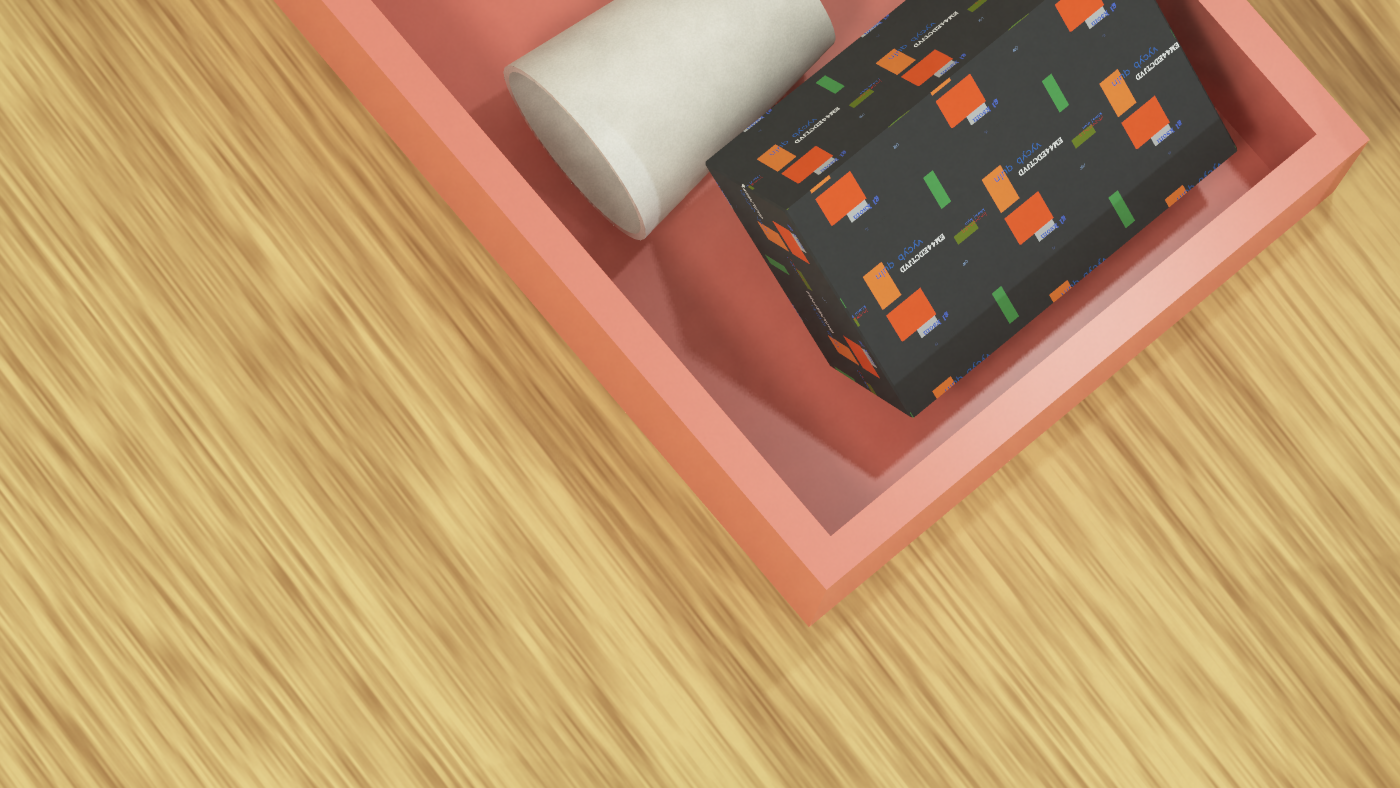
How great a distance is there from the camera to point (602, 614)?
79.24 inches

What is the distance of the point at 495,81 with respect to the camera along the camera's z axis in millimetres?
2051

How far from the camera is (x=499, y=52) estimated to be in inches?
80.85

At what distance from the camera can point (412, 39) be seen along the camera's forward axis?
205.3cm

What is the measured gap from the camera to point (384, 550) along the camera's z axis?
2.013m

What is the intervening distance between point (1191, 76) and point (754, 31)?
159 millimetres

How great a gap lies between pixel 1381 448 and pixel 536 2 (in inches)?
14.03

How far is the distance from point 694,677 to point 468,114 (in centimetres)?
22.2

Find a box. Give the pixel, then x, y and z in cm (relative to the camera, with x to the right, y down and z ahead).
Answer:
(966, 176), at (9.5, -7.8, 196.2)

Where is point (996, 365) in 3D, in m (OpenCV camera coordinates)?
(0.110, -0.011, 2.039)

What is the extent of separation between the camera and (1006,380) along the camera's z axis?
6.687ft

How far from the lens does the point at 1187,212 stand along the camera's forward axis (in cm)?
205.7

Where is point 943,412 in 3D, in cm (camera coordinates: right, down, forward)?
(9.0, 0.7, 203.4)

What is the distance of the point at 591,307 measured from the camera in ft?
6.432

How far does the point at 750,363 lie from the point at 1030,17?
17.7 cm
